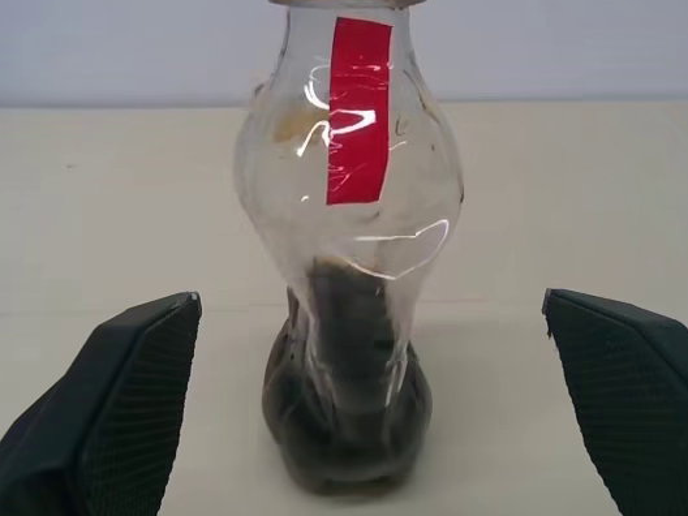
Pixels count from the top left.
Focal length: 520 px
At what distance from the camera does pixel [147, 428] appear? Answer: Roughly 73 millimeters.
Say the depth of pixel [157, 323]. Answer: Roughly 80 millimeters.
When you look at this photo, can you tell me which of the two, pixel [344, 425] or pixel [137, 321], is positioned farther away from the camera that took it? Answer: Pixel [344, 425].
From the camera, how far is pixel [650, 395]? Answer: Roughly 71 millimeters.
Tell me which of pixel [365, 460] and pixel [189, 309] is more distant from the lens. Answer: Pixel [365, 460].
Judging from the image, how far is pixel [365, 460] from pixel [344, 425]? Answer: Roughly 16 millimeters.
